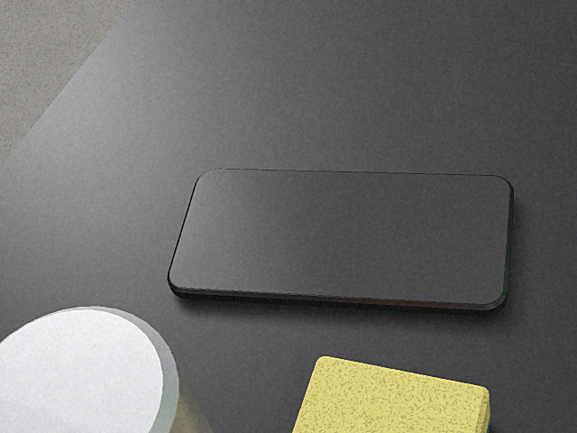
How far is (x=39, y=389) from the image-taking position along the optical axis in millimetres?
318

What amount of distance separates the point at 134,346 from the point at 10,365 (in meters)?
0.04

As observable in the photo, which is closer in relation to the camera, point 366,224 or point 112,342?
point 112,342

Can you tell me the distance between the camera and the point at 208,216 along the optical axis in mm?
485

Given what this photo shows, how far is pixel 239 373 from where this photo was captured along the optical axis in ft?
1.44

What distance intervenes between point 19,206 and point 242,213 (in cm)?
12.5

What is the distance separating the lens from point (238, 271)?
0.46 m

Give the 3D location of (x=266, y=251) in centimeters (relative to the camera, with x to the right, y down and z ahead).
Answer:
(-1.0, 1.6, 46.6)

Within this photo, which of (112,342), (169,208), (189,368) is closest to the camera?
(112,342)

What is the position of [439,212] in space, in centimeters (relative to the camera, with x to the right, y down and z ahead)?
(6.9, -0.2, 46.2)

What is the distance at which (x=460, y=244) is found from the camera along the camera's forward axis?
44.8 centimetres

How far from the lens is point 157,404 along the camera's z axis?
0.31 meters

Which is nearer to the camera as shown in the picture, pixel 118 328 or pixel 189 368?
pixel 118 328

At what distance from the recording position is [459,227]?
0.45 meters

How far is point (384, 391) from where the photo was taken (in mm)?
390

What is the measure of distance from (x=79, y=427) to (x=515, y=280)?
21.4 centimetres

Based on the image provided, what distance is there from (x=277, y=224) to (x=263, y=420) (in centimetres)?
9.8

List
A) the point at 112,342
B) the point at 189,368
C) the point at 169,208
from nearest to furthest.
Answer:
the point at 112,342 → the point at 189,368 → the point at 169,208

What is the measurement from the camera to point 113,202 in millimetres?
513

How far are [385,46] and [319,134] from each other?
0.07 metres

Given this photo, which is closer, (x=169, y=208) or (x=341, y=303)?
(x=341, y=303)

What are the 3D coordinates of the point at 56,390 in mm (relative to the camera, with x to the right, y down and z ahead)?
(-73, 55, 317)

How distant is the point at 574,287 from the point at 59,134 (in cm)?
28.5
